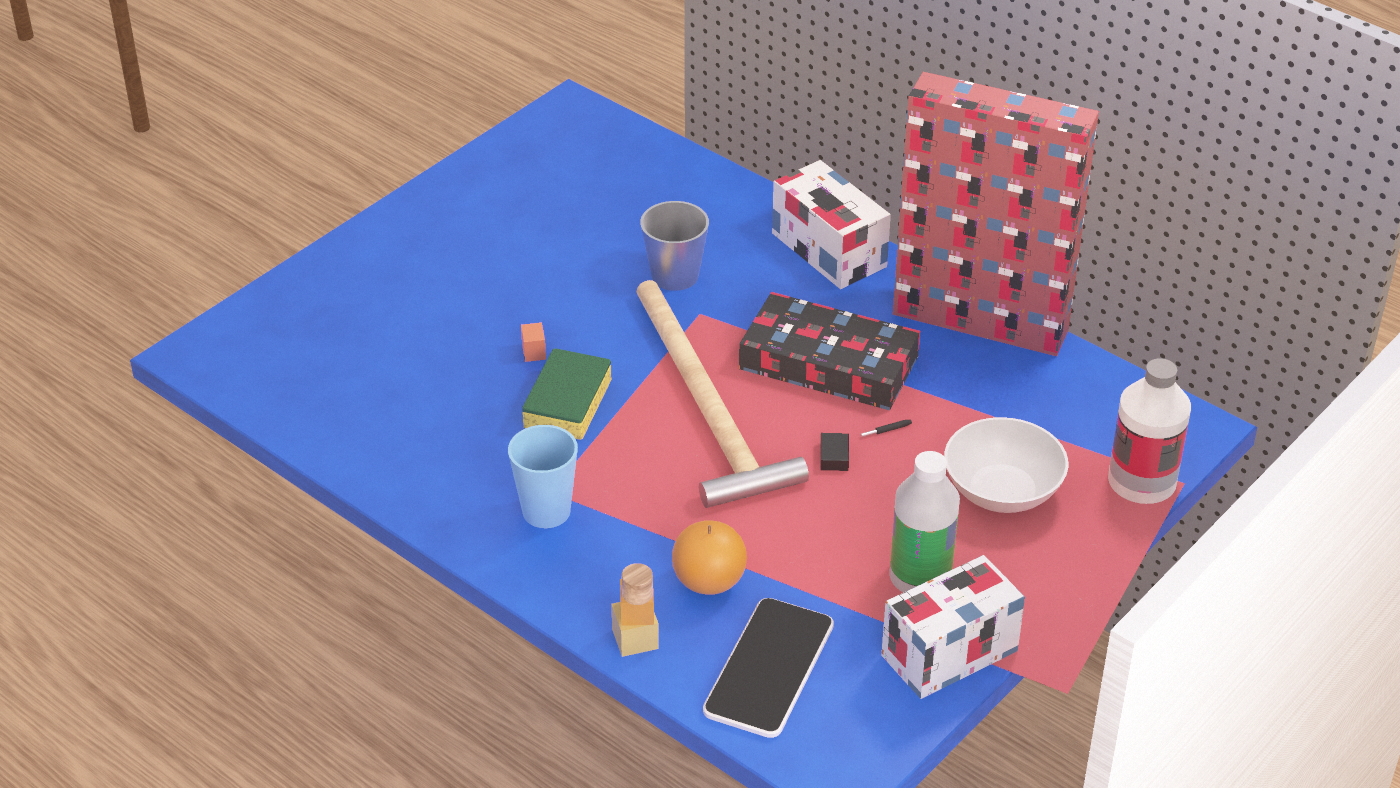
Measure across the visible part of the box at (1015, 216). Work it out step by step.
Physical size: about 19.4 cm
Edges: (901, 201), (1082, 226)
Size in pixels = sqrt((1082 - 901)^2 + (226 - 201)^2) = 183 px
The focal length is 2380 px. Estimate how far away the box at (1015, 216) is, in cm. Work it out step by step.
Depth = focal length * physical size / size in pixels = 2380 * 19.4 / 183 = 252.3 cm
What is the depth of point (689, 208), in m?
2.661
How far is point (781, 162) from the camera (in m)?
3.159
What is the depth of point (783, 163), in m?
3.157
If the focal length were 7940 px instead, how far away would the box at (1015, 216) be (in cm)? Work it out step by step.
Depth = focal length * physical size / size in pixels = 7940 * 19.4 / 183 = 841.7 cm
